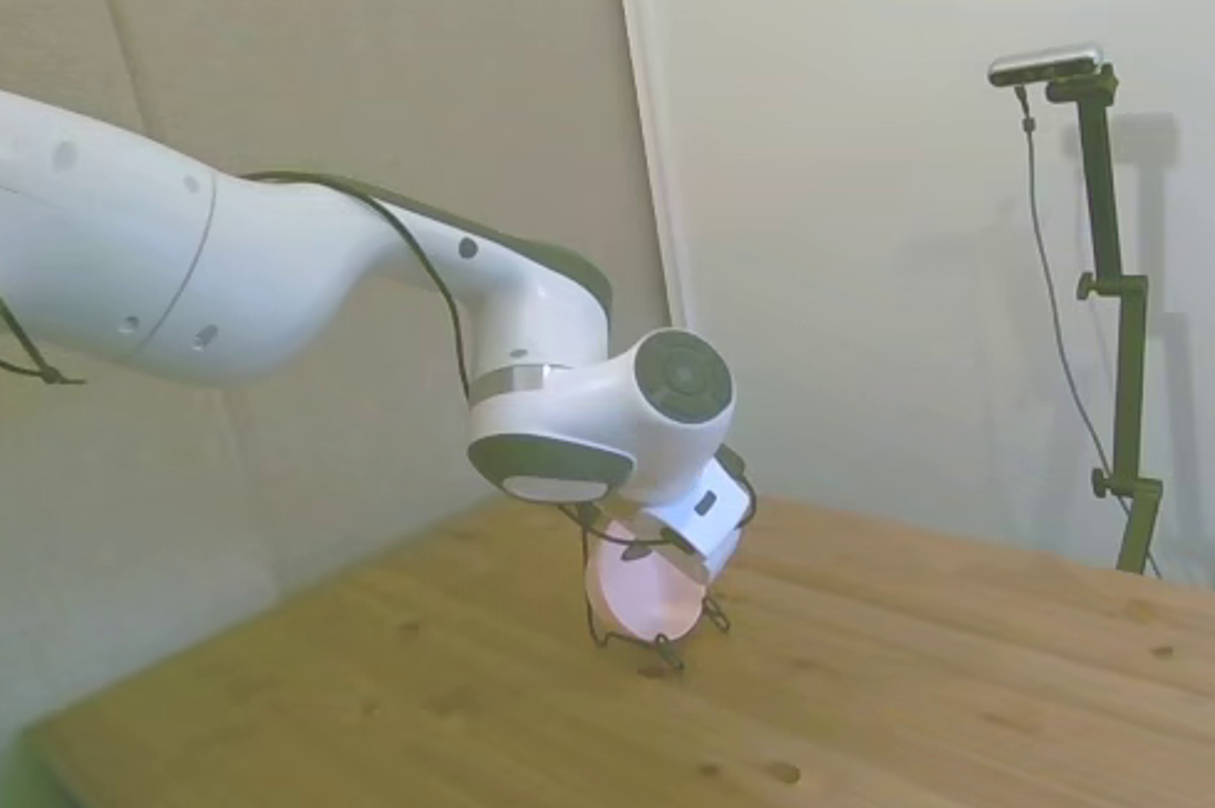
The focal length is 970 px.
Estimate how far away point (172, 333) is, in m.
0.458
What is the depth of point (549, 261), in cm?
68.0
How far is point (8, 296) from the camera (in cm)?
40.9
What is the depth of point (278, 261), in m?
0.486
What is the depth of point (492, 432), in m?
0.625
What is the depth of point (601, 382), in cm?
62.7
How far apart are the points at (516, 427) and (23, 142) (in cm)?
29.9
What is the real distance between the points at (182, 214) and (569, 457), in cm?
26.8
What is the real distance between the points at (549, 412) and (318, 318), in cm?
16.1
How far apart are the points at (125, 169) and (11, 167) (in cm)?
4.2
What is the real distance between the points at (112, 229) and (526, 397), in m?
0.259
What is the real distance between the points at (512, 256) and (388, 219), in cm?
10.1
